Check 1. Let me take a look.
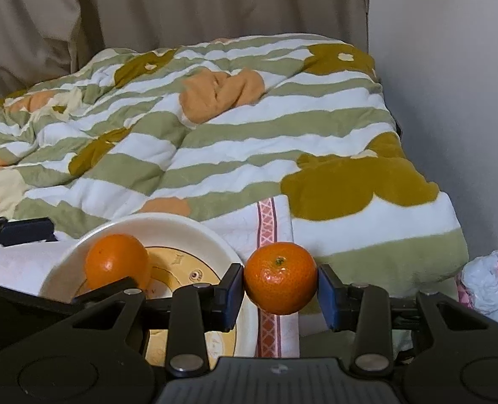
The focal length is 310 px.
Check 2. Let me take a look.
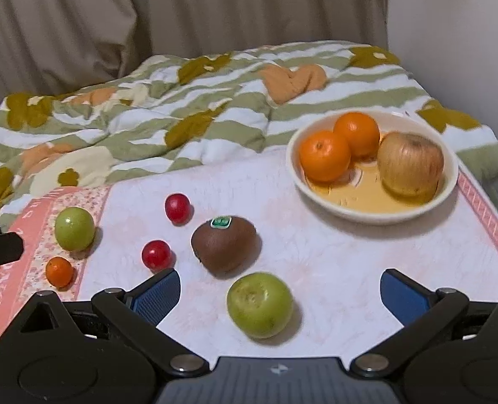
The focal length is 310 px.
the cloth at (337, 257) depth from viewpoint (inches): 11
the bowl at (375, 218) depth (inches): 11
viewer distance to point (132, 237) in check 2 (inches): 14
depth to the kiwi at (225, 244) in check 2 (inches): 11
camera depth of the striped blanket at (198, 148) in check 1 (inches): 27
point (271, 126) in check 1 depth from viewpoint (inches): 27
